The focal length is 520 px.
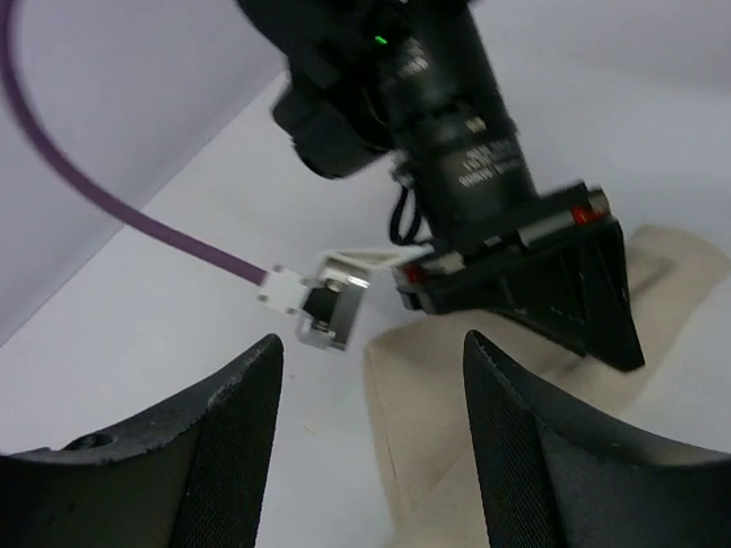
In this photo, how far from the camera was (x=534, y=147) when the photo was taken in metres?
0.422

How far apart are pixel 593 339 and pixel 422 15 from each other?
6.91 inches

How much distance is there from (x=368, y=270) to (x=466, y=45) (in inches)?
4.48

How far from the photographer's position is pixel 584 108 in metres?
0.424

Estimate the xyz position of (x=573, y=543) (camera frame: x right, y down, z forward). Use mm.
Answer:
(27, 35, 66)

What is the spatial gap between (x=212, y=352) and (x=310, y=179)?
196mm

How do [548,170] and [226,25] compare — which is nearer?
[548,170]

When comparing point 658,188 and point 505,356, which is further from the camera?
point 658,188

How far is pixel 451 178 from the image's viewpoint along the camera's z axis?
0.243 m

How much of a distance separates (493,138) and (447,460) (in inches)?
7.35

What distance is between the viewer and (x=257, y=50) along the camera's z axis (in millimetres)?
659

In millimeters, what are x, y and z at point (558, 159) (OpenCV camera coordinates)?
(152, -90, 404)

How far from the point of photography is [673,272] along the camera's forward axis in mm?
309

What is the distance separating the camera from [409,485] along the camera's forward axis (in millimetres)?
306

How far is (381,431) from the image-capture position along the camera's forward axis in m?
0.333

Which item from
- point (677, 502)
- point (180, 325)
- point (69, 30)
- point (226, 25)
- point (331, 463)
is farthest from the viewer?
point (226, 25)

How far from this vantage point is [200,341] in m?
0.452
